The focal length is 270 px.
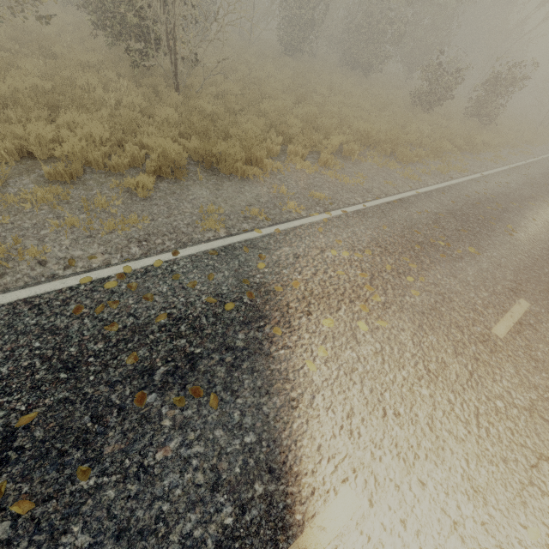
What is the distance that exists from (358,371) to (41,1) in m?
13.7

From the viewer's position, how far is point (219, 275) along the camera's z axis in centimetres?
403

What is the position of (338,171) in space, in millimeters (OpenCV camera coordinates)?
(1910, -3089, 8203)

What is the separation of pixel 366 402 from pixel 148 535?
7.50 feet

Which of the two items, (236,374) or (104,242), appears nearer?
(236,374)

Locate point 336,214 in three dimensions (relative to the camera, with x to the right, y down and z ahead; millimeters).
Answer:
(1382, -1343, 6098)

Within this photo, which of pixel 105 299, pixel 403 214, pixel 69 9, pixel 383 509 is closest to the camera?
pixel 383 509

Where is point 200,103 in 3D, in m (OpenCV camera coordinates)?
(-2.30, -5.30, 8.50)

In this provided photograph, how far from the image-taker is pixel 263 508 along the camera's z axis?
7.43ft

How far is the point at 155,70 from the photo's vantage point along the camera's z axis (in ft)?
36.7

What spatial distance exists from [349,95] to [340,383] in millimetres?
15987

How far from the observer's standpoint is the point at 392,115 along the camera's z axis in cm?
1378

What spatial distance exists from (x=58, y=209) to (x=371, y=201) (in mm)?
6563

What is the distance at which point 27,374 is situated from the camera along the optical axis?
8.58 feet

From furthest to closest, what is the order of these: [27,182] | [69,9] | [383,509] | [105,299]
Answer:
[69,9] → [27,182] → [105,299] → [383,509]

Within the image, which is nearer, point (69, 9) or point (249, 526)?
point (249, 526)

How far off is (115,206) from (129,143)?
91.8 inches

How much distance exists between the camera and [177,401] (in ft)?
8.79

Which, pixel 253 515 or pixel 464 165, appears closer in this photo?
pixel 253 515

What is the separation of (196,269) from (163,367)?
1547mm

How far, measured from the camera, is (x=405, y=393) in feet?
10.7

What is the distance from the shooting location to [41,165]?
5.36 meters

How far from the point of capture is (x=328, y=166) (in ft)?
27.1
